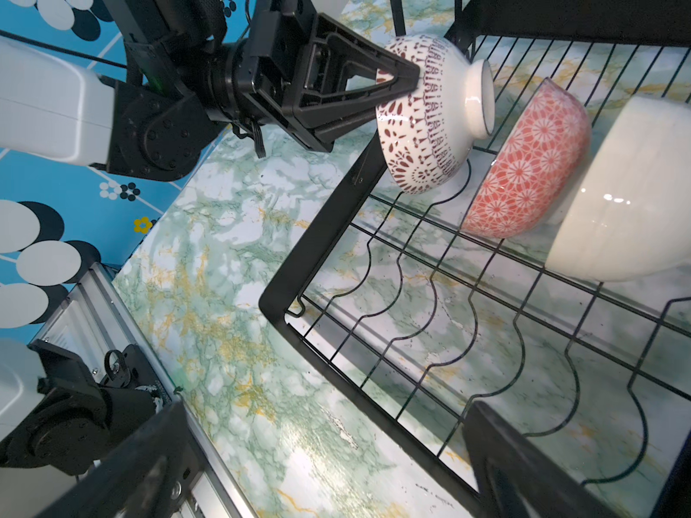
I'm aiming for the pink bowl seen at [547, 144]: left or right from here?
Right

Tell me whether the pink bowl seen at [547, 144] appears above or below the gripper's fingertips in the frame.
Above

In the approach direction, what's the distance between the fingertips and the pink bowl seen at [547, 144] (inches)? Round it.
About 5 inches

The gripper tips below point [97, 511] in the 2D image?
No

